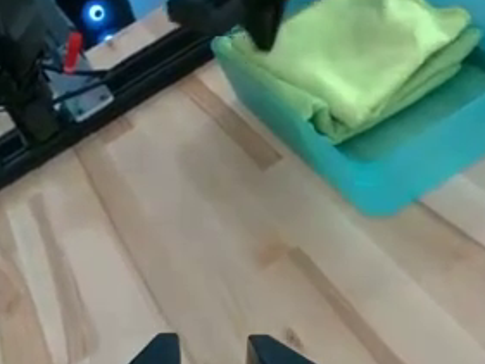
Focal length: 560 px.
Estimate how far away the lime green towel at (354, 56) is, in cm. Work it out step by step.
Actual size: about 17.5 cm
Opposite edges: (275, 93), (460, 8)
Apparent size = sqrt((460 - 275)^2 + (93 - 8)^2) = 204 px
Distance from the camera = focal length * actual size / apparent size = 560 * 17.5 / 204 = 48.0 cm
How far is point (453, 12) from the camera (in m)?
0.468
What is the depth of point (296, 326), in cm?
40.3
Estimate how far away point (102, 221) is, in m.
0.550
